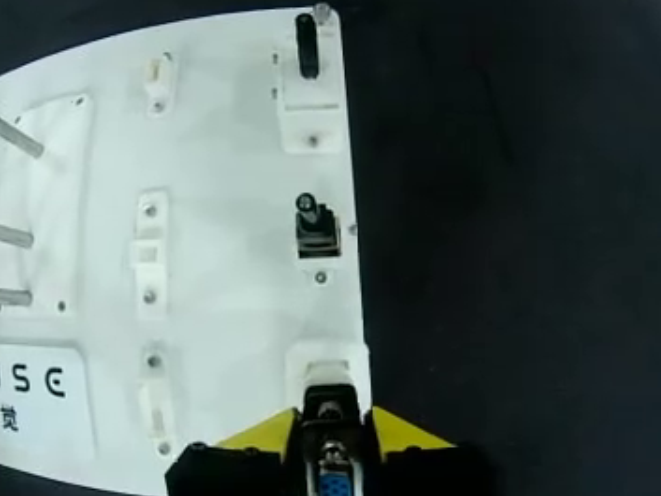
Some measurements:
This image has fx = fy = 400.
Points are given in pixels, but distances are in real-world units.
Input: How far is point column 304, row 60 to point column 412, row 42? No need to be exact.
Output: Just about 0.08 m.
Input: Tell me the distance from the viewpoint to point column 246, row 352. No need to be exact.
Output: Looks like 0.16 m.
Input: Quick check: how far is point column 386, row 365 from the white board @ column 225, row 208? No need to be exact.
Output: Close to 0.10 m.
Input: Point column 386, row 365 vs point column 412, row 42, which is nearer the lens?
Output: Going with point column 386, row 365.
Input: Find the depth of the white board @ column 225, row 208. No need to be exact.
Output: Looks like 0.17 m.
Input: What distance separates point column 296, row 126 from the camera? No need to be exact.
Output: Around 0.17 m.
